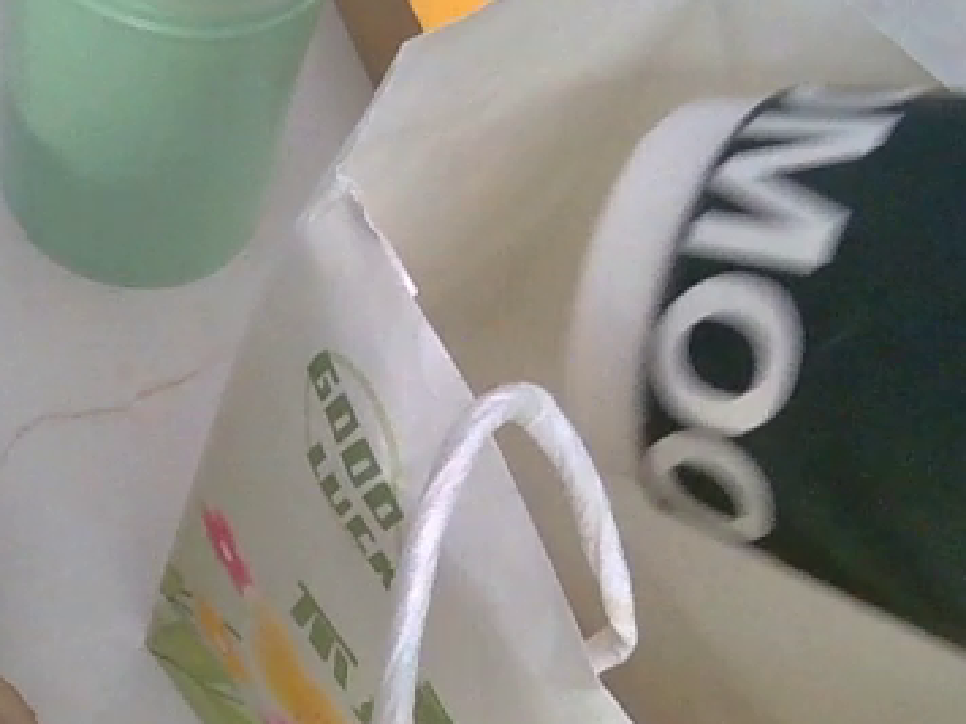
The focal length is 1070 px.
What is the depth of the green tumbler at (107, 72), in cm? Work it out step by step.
Physical size ≈ 9.5 cm
Edges: (5, 47), (287, 116)
Apparent size = sqrt((287 - 5)^2 + (116 - 47)^2) = 290 px
Depth = focal length * physical size / apparent size = 1070 * 9.5 / 290 = 35.1 cm
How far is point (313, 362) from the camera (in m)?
0.173
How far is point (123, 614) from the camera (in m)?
0.375
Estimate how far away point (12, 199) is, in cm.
41.4
